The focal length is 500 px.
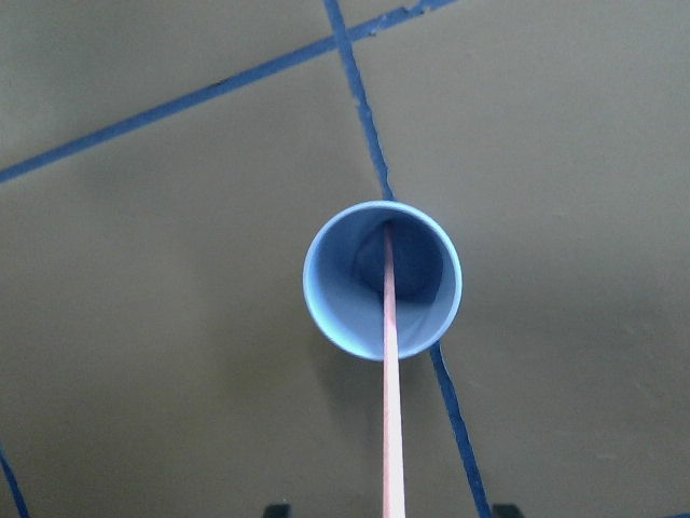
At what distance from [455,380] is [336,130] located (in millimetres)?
203

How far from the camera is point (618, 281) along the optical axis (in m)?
0.341

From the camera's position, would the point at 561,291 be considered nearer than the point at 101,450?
Yes

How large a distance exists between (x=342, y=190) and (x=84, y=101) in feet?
0.714

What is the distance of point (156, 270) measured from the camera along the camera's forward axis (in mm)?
398

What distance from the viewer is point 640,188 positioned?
0.332 m

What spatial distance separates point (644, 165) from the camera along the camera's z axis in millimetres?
330

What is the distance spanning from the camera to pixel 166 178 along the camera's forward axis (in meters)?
0.388

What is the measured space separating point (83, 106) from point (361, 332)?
0.289 metres

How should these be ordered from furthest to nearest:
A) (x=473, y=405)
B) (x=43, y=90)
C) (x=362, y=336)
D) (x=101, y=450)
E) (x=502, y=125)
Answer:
(x=101, y=450) > (x=43, y=90) > (x=473, y=405) > (x=502, y=125) > (x=362, y=336)

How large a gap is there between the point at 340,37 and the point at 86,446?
39.3cm

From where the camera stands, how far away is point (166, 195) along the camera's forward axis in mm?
390

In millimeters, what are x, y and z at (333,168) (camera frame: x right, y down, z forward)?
(-9, -65, 365)

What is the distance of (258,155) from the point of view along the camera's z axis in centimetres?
37.4

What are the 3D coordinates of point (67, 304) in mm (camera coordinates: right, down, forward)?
(-233, 40, 415)

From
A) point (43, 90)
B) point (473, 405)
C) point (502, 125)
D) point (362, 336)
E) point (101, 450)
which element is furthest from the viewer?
point (101, 450)

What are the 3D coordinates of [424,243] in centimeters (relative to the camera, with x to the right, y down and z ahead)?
(5.4, -1.0, 34.6)

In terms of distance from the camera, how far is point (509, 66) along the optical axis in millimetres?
337

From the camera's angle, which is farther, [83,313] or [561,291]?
[83,313]

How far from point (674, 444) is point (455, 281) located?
0.230m

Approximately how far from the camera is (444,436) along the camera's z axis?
37.4 centimetres

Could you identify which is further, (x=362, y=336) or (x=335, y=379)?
(x=335, y=379)

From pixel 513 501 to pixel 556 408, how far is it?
79mm
